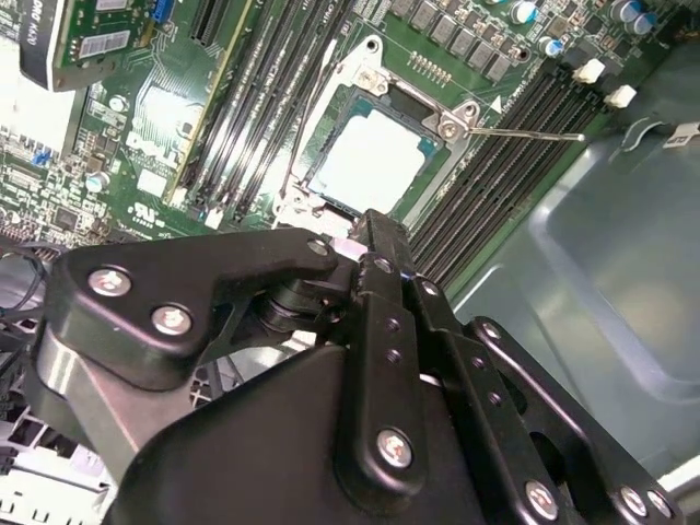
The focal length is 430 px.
From the camera, how far is the spot at column 607, row 505?
Answer:
79 millimetres
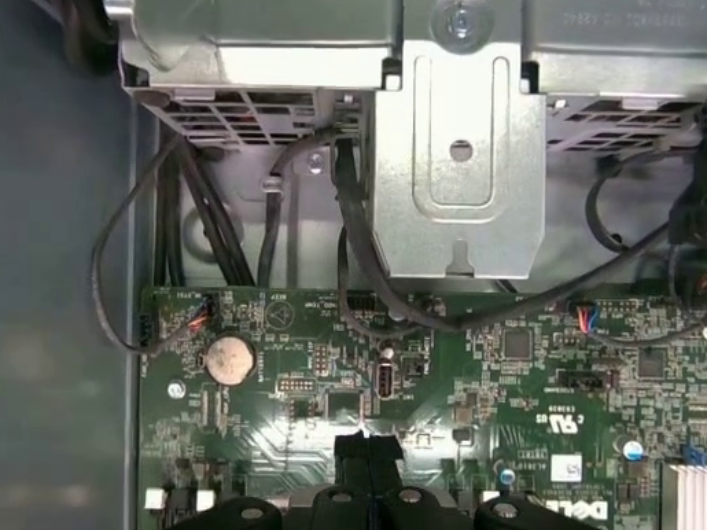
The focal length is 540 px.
From the camera, how far is the metal drive cage @ column 460, row 161?
Answer:
154 millimetres
